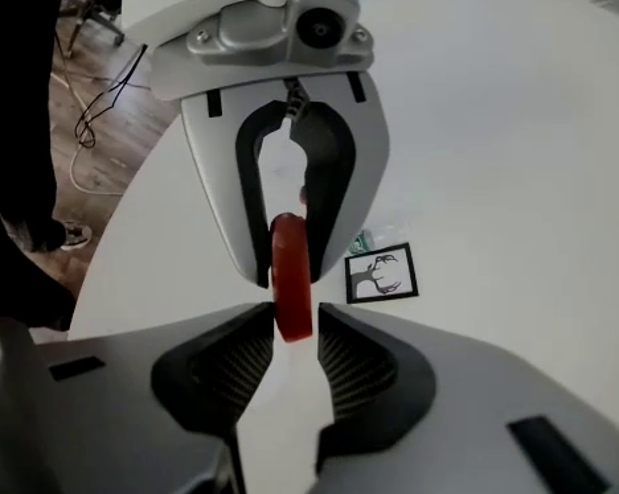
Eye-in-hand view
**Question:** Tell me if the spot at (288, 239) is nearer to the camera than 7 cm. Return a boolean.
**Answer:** False

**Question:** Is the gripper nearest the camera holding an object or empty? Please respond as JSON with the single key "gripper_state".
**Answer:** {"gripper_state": "holding an object"}

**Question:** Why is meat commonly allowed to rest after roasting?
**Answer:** Resting allows the meat to retain more of its juices when it is carved.

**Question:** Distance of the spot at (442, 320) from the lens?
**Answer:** 43.7 cm

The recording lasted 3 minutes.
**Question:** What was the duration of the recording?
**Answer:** The recording lasted 3 minutes.

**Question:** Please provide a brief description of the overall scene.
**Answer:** Two grey grippers with black fingertips face each other above a white table, with a red object between them. A small black-bordered square with a dark branching design lies on the table. At the left, a person in dark clothing and some cables can be seen against a wood-look floor.

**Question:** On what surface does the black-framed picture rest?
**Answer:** On the white table

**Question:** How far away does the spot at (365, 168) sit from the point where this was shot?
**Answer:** 10.2 cm

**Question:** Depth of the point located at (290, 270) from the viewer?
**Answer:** 8.7 cm

